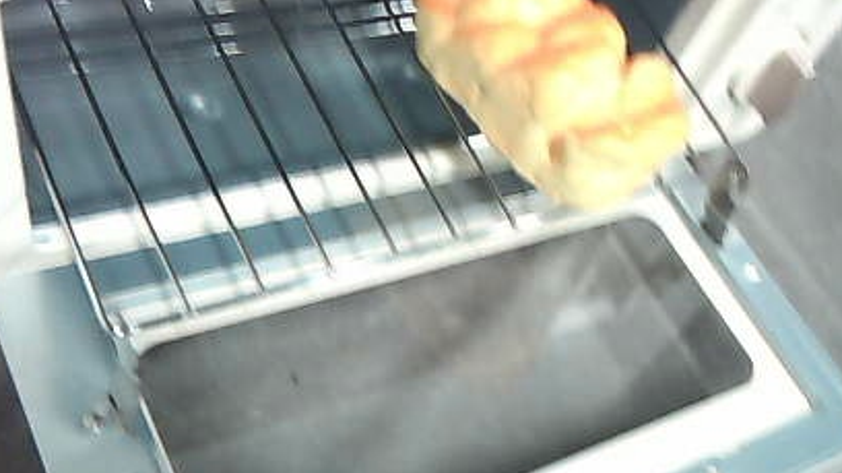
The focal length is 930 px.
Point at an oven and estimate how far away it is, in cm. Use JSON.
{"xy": [318, 356], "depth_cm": 36.4}
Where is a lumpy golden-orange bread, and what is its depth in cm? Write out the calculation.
Pixel: (585, 114)
Edges: (481, 126), (603, 6)
Size in pixels = √((603 − 481)² + (126 − 6)²) = 171 px
Physical size ≈ 5.7 cm
Distance = focal length × physical size ÷ size in pixels = 930 × 5.7 ÷ 171 = 31.0 cm
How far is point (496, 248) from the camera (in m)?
0.40
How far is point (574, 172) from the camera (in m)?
0.31
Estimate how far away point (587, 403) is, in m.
0.39
